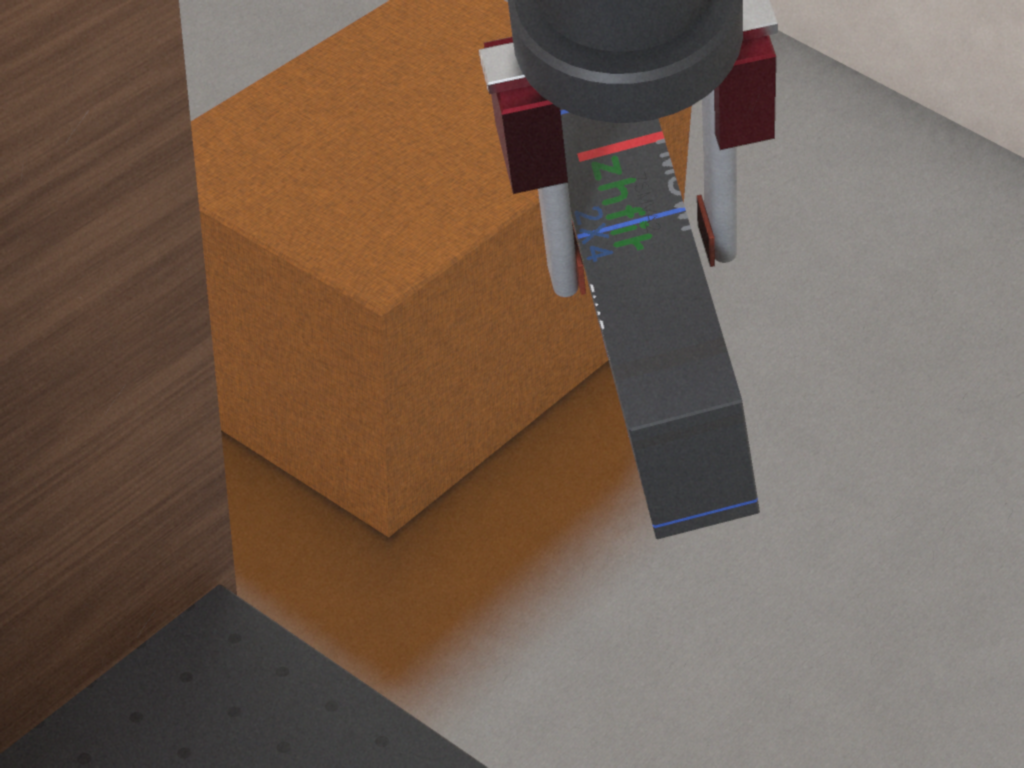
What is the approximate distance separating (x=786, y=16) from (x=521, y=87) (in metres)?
2.600

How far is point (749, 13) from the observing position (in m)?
0.758

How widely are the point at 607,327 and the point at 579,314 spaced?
184.5cm

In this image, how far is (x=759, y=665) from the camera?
7.959 feet

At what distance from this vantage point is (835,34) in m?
3.239

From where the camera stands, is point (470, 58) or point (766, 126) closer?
point (766, 126)

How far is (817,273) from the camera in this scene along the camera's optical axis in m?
2.909

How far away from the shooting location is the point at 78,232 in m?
1.001

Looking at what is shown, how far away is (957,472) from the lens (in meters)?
2.646

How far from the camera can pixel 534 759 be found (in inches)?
91.69

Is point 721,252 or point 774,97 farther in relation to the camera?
point 721,252

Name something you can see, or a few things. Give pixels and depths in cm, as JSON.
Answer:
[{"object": "box", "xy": [658, 326], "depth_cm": 81.8}]

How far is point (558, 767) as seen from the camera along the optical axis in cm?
232.2

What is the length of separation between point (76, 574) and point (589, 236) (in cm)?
39.0

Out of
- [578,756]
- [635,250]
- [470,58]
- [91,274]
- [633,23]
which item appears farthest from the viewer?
[470,58]

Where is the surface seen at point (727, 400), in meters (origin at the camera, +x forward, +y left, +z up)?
(0.799, -0.075, -0.006)

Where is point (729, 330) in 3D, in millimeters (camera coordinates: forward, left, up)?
(2825, -267, 66)

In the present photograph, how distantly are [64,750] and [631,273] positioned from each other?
0.458 metres
